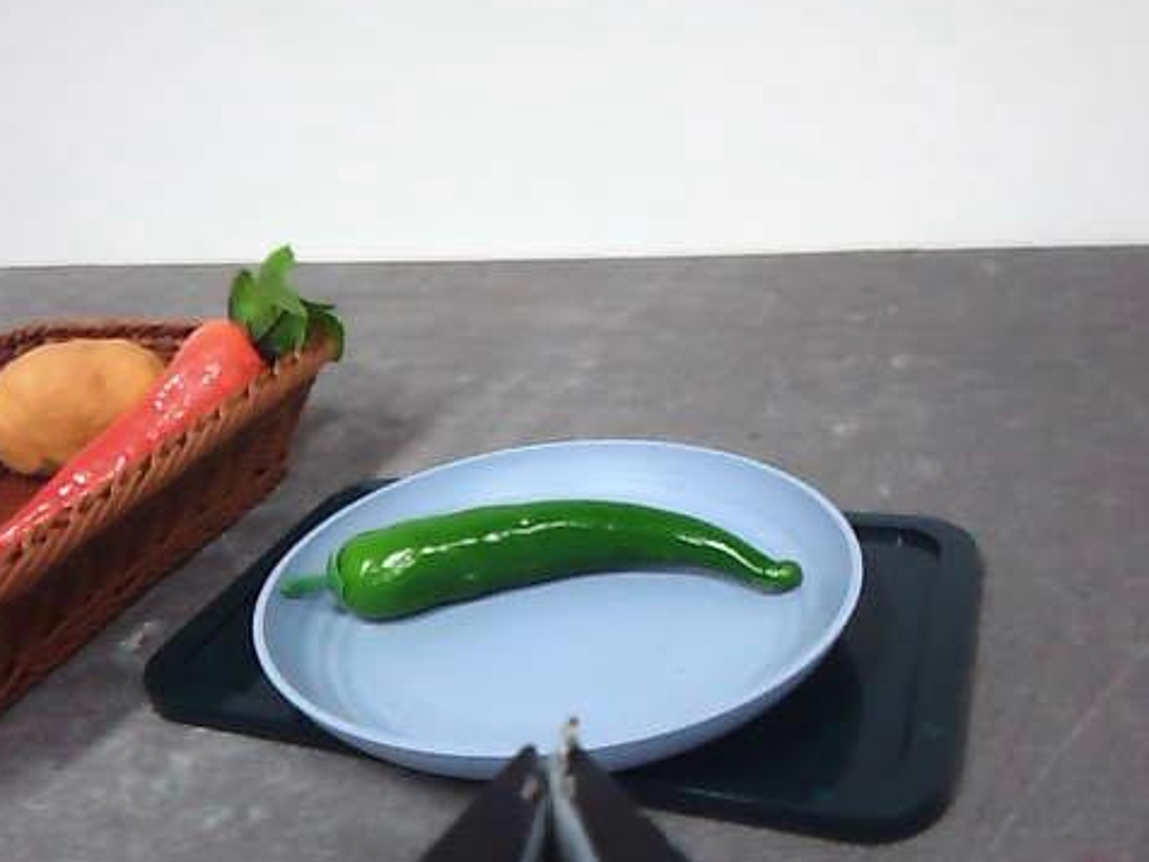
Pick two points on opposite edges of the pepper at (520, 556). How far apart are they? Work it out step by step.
Actual size ≈ 14.3 cm
Opposite edges: (328, 569), (744, 541)
Apparent size = √((744 - 328)² + (569 - 541)²) = 417 px
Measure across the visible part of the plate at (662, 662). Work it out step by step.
Actual size ≈ 18.9 cm
Opposite edges: (251, 630), (861, 585)
Apparent size = √((861 - 251)² + (630 - 585)²) = 612 px
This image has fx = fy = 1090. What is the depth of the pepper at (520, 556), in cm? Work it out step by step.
Distance from the camera = focal length · actual size / apparent size = 1090 · 14.3 / 417 = 37.4 cm
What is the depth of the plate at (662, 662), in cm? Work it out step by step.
Distance from the camera = focal length · actual size / apparent size = 1090 · 18.9 / 612 = 33.7 cm
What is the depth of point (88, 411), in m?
0.477
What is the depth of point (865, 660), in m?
0.337
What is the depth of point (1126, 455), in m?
0.430
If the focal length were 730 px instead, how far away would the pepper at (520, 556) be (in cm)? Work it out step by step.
Distance from the camera = focal length · actual size / apparent size = 730 · 14.3 / 417 = 25.0 cm
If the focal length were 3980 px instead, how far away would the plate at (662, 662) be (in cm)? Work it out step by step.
Distance from the camera = focal length · actual size / apparent size = 3980 · 18.9 / 612 = 122.9 cm
